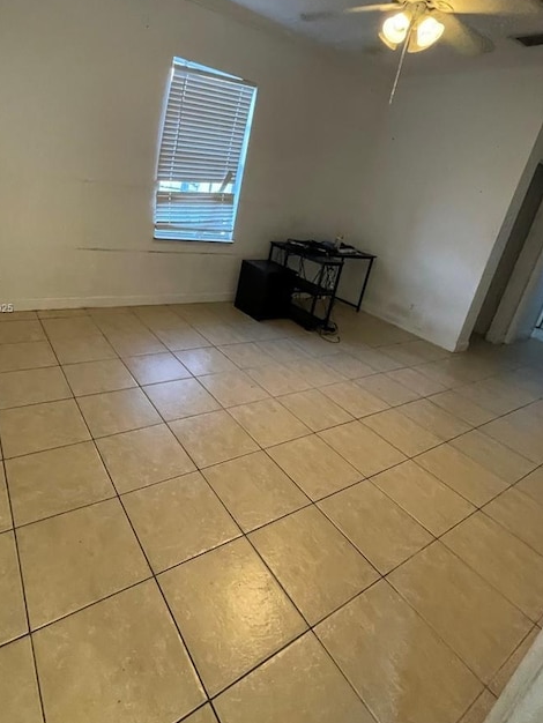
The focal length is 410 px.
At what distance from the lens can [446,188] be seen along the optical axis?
408 centimetres

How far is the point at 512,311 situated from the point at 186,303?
11.8ft

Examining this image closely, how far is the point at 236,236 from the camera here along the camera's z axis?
158 inches

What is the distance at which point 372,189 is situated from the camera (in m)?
4.67

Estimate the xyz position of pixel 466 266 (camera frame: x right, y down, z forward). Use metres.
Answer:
(1.86, -0.96, 4.06)

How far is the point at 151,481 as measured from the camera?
6.30ft

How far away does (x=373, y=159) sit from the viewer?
4608 millimetres

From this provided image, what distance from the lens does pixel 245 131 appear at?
3542 millimetres

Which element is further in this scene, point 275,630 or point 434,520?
point 434,520

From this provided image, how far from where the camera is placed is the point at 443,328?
4.35 m

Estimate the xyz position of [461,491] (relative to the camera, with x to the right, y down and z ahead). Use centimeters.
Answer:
(99, 66, 238)

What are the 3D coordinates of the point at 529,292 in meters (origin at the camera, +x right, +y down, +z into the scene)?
(2.80, -0.80, 4.70)

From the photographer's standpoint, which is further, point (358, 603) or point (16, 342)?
point (16, 342)

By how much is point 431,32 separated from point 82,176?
249cm

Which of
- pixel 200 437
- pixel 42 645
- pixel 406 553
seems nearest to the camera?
pixel 42 645

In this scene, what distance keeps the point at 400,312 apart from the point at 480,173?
5.15 ft

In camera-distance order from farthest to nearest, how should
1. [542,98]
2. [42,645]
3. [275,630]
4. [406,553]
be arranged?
[542,98]
[406,553]
[275,630]
[42,645]

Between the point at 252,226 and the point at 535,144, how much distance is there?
8.40 feet

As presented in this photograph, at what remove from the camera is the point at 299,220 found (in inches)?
174

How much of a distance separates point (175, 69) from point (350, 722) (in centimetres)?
385

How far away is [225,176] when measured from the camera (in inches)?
144

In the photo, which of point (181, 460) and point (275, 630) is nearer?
point (275, 630)

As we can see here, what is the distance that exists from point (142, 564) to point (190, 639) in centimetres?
30
